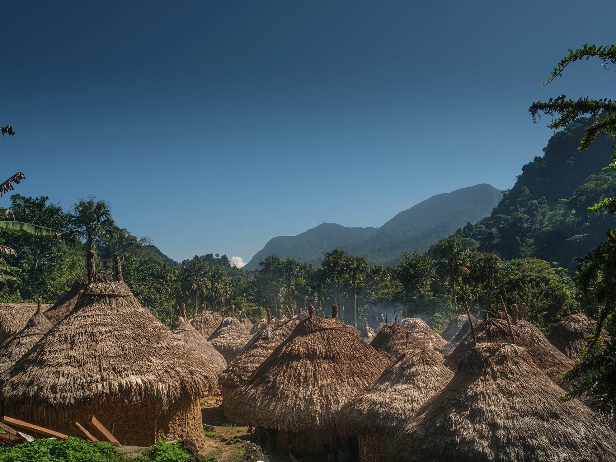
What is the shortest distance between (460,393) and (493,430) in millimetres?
1036

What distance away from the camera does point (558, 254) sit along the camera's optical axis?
69085mm

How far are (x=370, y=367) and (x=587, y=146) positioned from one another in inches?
428

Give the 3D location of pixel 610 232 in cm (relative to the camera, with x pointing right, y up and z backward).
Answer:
(314, -2, -406)

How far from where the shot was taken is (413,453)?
327 inches

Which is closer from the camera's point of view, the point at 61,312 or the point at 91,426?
the point at 91,426

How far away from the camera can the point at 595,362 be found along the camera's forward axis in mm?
4389

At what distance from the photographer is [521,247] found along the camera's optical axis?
239ft

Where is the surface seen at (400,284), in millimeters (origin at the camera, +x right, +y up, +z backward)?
(12698, -7333, -53528)

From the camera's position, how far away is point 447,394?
9053 millimetres

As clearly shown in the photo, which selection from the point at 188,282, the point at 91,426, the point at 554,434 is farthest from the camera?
the point at 188,282

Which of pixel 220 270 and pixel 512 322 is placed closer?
pixel 512 322

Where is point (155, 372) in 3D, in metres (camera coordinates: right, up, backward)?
(-4.32, -4.02, -11.15)

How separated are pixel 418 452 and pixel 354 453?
4672 mm

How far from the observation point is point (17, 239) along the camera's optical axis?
40.2 meters

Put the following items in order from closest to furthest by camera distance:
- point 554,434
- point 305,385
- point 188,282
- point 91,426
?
point 554,434
point 91,426
point 305,385
point 188,282

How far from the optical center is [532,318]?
2676 centimetres

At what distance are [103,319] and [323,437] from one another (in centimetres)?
780

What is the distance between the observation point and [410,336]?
18.8 metres

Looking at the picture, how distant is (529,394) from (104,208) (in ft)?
152

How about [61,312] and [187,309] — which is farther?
[187,309]

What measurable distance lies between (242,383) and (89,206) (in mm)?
37087

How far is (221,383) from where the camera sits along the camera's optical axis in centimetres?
1724
